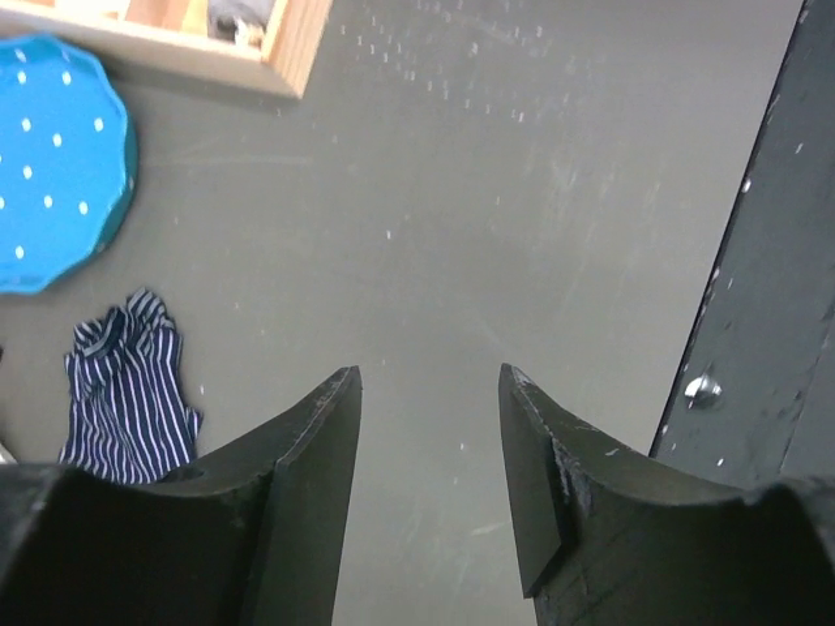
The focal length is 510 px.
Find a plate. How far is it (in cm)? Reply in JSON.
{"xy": [68, 136], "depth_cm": 38.1}
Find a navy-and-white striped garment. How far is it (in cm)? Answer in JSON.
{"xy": [135, 429], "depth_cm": 34.2}
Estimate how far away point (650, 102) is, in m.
0.304
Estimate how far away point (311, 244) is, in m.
0.344
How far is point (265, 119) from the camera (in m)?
0.358
